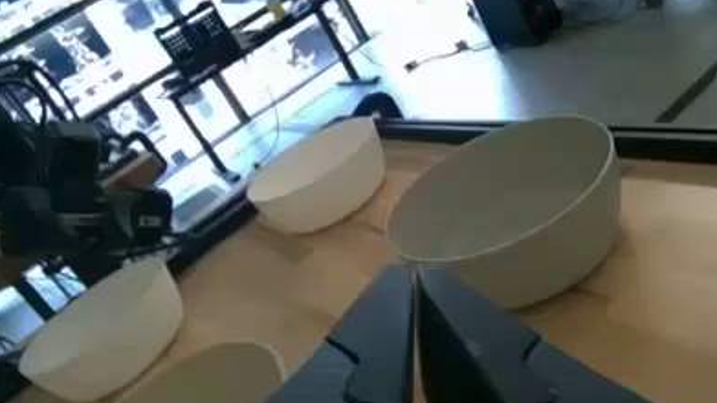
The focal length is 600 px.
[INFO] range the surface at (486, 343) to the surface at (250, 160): 4.40 metres.
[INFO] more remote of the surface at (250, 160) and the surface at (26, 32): The surface at (250, 160).
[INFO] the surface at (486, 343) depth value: 0.07 metres.
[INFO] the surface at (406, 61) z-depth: 4.59 metres.
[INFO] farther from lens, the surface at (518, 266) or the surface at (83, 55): The surface at (83, 55).
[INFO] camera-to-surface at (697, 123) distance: 2.03 metres.
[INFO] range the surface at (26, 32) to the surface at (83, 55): 0.34 metres.
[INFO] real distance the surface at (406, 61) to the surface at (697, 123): 2.80 metres.
